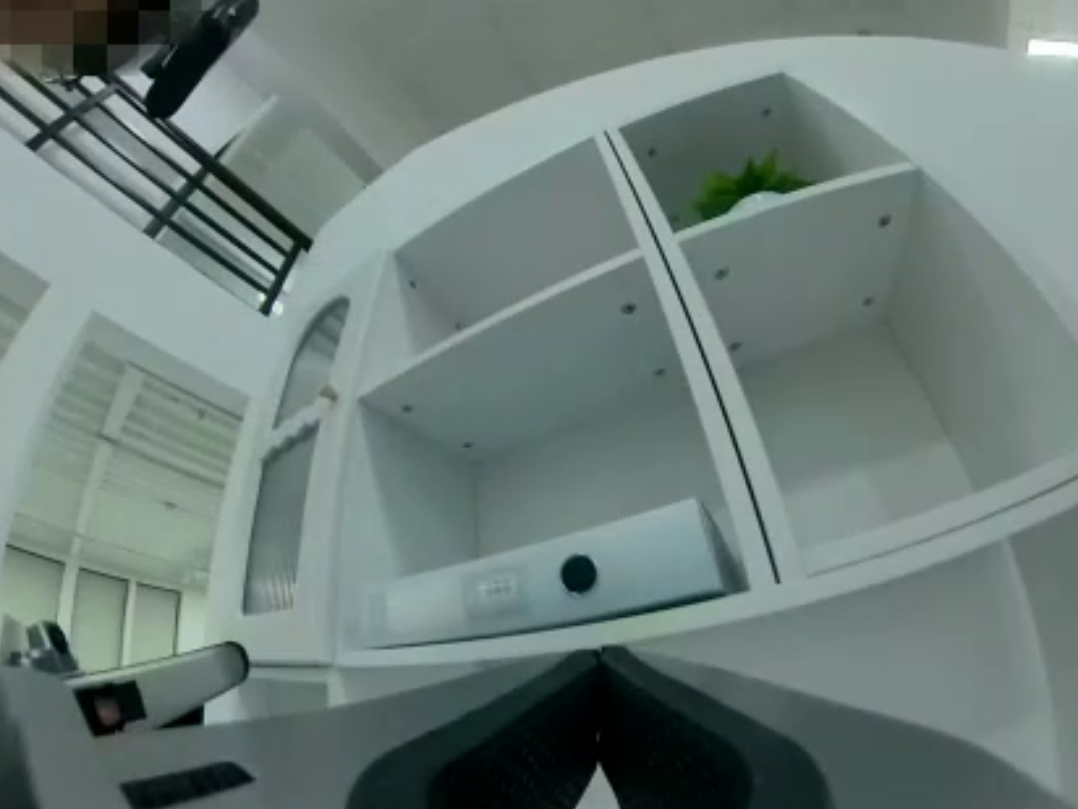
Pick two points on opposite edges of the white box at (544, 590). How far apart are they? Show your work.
True span ~ 6.0 cm
Edges: (534, 546), (554, 630)
Span in the image = sqrt((554 - 534)**2 + (630 - 546)**2) = 86 px
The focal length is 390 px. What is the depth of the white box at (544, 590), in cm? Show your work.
Depth = focal length * true span / span in the image = 390 * 6.0 / 86 = 27.2 cm
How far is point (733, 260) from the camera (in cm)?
36.2
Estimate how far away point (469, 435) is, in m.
0.579
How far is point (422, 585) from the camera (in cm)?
30.7
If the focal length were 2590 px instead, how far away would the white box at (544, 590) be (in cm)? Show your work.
Depth = focal length * true span / span in the image = 2590 * 6.0 / 86 = 180.7 cm
